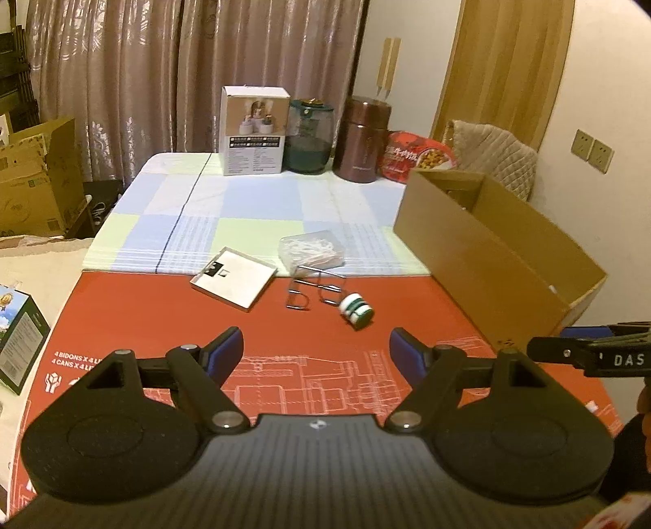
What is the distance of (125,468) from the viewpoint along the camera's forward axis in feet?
0.13

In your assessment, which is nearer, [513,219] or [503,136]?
[513,219]

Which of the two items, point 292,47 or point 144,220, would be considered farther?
point 292,47

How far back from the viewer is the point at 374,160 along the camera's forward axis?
683mm

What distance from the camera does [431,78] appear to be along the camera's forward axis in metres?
0.75

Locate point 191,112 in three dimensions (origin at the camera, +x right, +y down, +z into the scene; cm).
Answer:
(-61.5, -71.2, 127.0)

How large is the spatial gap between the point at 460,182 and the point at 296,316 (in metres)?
0.41

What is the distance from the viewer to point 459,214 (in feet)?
1.28

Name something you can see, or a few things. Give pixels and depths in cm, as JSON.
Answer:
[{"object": "flat white card box", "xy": [234, 282], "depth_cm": 39.3}, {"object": "red sheet", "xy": [163, 309], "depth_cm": 33.7}]

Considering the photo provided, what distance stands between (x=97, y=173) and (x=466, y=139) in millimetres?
1833

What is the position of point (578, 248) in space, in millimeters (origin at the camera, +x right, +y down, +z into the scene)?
(444, -16, 375)

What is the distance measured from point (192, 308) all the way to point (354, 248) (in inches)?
10.67

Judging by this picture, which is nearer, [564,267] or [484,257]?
[484,257]

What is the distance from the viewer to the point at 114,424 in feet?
0.16

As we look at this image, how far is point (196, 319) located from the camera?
0.34 metres

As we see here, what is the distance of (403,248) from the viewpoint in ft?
1.70

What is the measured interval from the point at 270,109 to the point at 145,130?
1.17m

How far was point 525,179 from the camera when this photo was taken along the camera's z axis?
0.84 m
